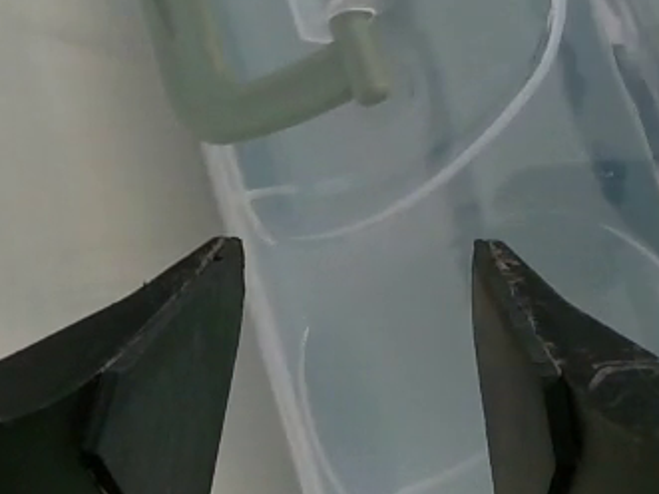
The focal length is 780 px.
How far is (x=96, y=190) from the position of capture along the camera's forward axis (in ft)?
1.046

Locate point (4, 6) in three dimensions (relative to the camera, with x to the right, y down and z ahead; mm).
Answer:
(-127, -94, 307)

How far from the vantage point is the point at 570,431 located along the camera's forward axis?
7.1 cm

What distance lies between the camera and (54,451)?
70mm

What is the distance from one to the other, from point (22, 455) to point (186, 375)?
0.156ft

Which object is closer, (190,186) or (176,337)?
(176,337)

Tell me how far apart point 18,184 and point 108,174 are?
1.76 inches

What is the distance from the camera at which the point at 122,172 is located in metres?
0.334

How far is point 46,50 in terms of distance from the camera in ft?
1.045

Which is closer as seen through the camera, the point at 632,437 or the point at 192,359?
the point at 632,437

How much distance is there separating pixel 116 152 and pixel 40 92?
4.0 centimetres

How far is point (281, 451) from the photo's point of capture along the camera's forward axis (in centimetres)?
36.5

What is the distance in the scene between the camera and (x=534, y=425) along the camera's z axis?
86mm

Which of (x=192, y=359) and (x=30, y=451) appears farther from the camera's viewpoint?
(x=192, y=359)

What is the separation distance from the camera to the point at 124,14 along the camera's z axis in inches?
14.35

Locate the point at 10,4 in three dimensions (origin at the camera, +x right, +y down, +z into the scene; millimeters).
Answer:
(-126, -96, 309)

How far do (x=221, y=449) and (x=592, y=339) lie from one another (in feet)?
0.862

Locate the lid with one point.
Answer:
[638,80]
